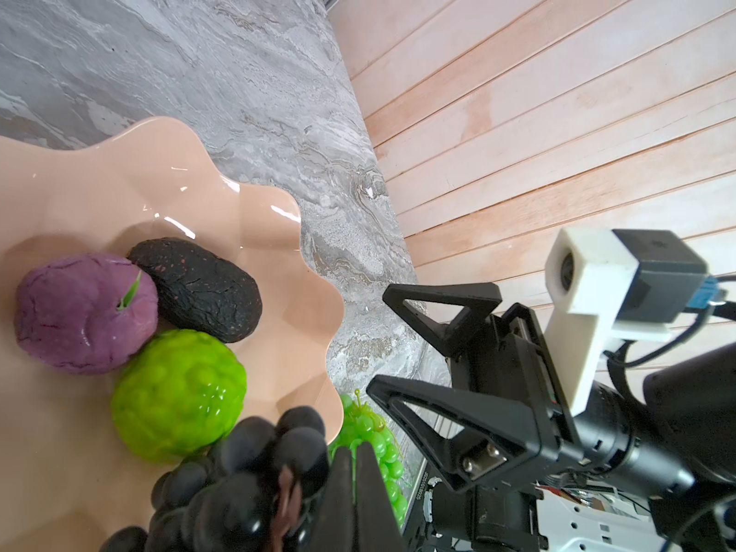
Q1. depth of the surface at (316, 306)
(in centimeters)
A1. 28.1cm

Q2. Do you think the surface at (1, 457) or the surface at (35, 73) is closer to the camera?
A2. The surface at (1, 457)

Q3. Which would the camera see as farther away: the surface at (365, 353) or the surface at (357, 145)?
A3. The surface at (357, 145)

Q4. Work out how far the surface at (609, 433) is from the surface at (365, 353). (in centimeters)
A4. 27.2cm

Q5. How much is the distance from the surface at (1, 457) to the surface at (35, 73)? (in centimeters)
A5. 21.1cm

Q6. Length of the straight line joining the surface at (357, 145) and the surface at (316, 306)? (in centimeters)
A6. 33.1cm

